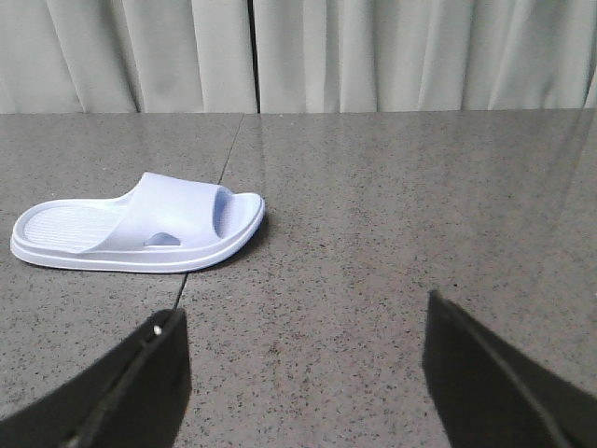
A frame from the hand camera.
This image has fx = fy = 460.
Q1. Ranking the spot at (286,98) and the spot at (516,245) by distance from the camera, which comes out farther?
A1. The spot at (286,98)

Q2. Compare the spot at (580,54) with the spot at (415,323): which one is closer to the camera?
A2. The spot at (415,323)

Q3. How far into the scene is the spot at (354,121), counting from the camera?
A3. 71.5cm

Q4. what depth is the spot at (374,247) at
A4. 44.5cm

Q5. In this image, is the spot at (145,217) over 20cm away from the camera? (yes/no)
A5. Yes

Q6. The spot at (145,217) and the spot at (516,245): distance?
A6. 34.9cm

